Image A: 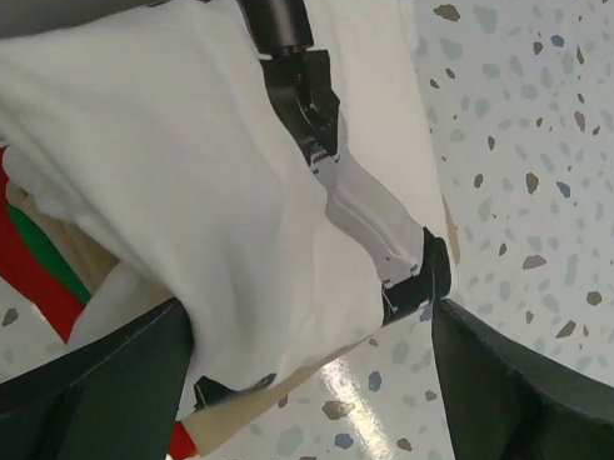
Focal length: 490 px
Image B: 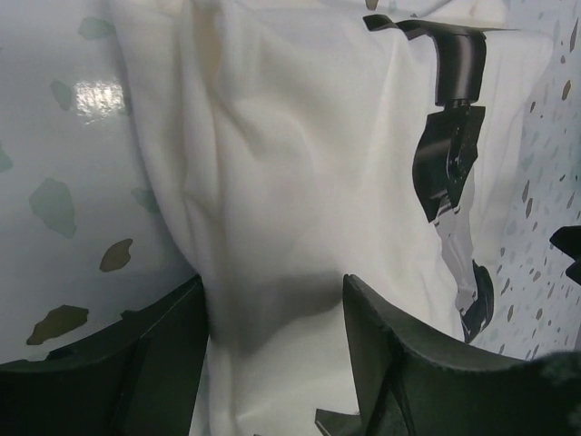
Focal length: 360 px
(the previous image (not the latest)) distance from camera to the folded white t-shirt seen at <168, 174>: 15 cm.
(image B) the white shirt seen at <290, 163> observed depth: 13 cm.
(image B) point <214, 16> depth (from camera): 9 cm.
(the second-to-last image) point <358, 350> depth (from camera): 39 cm.
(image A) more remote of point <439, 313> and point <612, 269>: Point <612, 269>.
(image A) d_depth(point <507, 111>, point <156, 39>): 28 cm.
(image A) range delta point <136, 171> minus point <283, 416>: -22 cm.
